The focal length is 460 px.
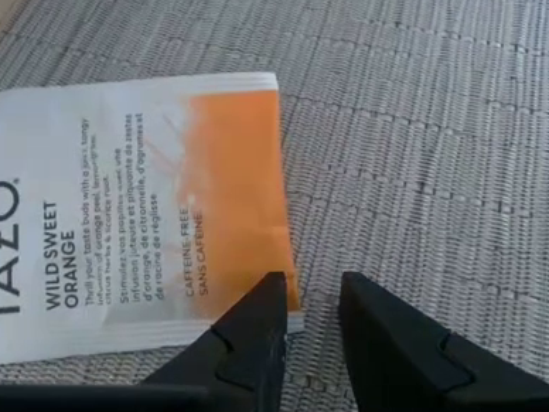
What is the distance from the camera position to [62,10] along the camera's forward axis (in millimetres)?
132

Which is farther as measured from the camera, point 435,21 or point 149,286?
point 435,21

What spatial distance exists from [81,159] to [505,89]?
0.108 metres

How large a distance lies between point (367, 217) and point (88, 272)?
64 millimetres

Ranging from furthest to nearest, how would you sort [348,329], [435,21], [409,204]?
1. [435,21]
2. [409,204]
3. [348,329]

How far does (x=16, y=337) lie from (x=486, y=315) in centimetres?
10.2

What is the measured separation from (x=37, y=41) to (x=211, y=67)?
50 mm

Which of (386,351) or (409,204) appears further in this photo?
(409,204)

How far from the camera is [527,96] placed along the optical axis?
121 mm

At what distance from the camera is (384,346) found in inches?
2.83

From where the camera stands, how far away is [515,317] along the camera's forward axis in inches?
3.97

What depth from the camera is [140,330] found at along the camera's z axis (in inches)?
3.75

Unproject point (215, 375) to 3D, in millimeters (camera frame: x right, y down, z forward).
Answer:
(-8, 22, 59)

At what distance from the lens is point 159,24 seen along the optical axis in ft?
0.426

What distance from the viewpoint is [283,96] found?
12.2 centimetres

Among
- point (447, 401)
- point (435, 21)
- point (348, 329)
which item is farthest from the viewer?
point (435, 21)

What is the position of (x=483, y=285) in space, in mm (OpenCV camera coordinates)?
(47, 18, 104)

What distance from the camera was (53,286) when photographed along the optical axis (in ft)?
0.318

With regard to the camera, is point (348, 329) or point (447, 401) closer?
point (447, 401)

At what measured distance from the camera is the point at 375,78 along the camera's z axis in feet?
0.402

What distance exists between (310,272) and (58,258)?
56mm

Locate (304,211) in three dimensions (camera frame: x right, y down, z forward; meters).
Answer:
(0.007, 0.001, 0.110)
